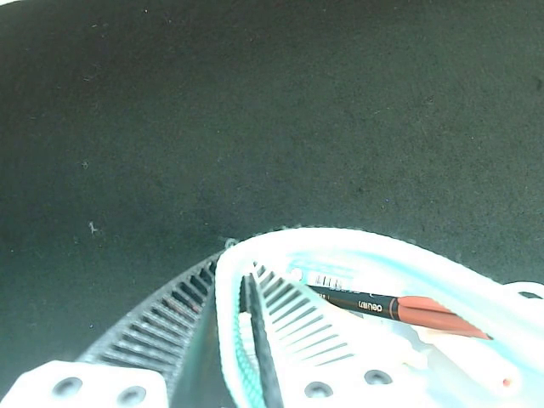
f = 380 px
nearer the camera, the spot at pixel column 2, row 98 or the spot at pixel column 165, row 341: spot at pixel column 165, row 341
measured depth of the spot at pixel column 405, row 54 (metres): 0.26
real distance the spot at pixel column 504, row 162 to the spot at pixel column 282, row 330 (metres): 0.23
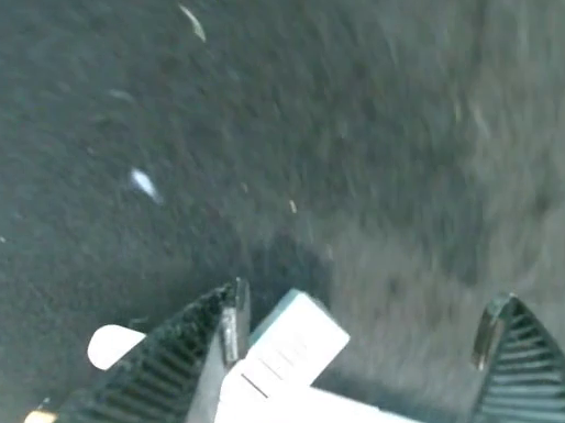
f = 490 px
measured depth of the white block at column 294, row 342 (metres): 0.13
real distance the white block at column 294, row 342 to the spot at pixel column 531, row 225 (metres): 0.07
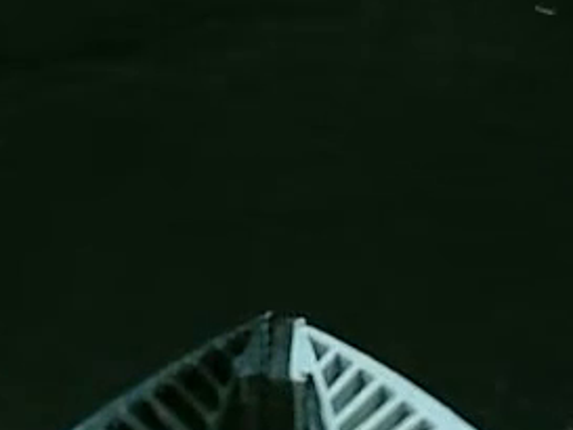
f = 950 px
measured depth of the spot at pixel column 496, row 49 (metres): 0.23
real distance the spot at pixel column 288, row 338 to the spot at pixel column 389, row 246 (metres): 0.11
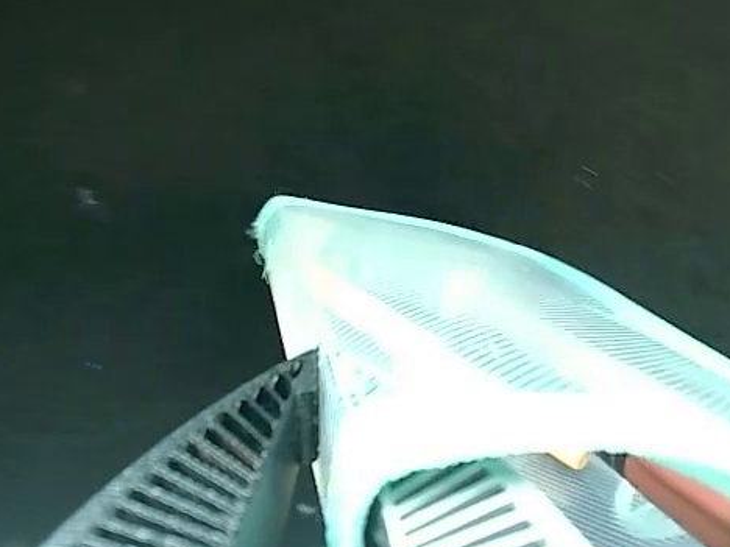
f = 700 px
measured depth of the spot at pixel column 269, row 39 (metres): 0.33
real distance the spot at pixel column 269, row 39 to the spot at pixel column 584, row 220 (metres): 0.17
